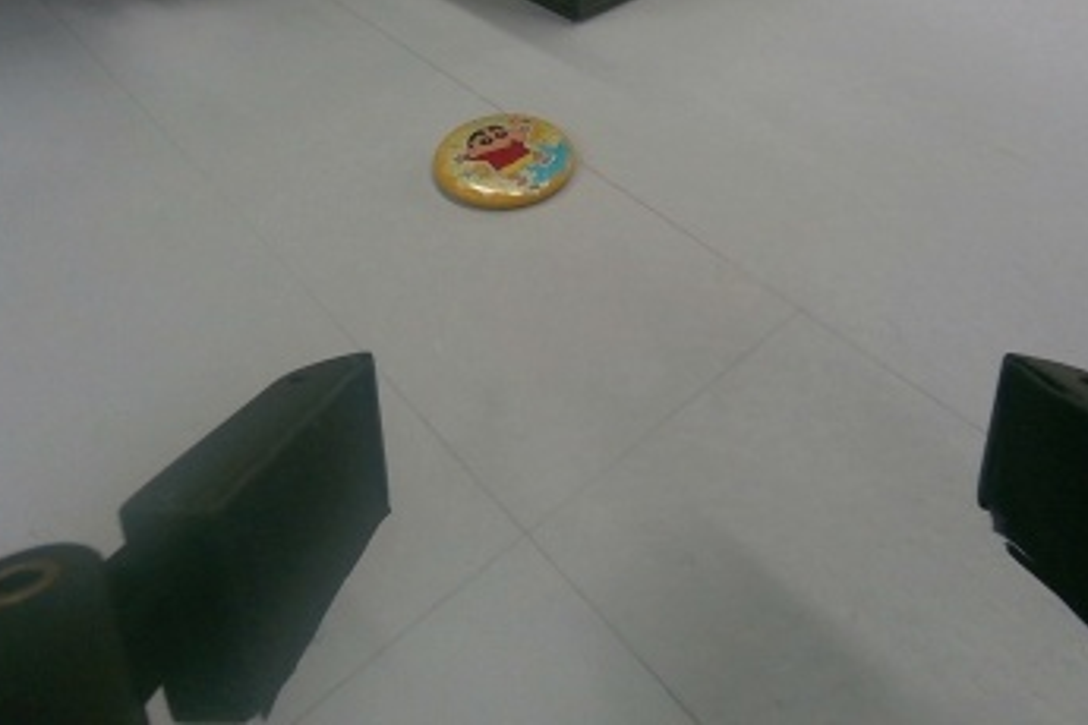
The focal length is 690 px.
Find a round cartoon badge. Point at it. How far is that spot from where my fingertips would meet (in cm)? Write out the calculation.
Where the fingertips would meet: pixel (674, 386), depth ≈ 11.2 cm
Round cartoon badge: pixel (503, 165), depth ≈ 21.1 cm
Ahead = object depth - fingertip depth = 21.1 - 11.2 = 9.9 cm
Right of the fingertips ≈ -4.5 cm
Down from the fingertips ≈ -6.2 cm
Total distance = √(ahead² + right² + down²) = √(9.9² + (-4.5)² + (-6.2)²) = 12.5 cm
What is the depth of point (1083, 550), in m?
0.08
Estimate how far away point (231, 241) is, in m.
0.20
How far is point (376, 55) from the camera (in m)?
0.26
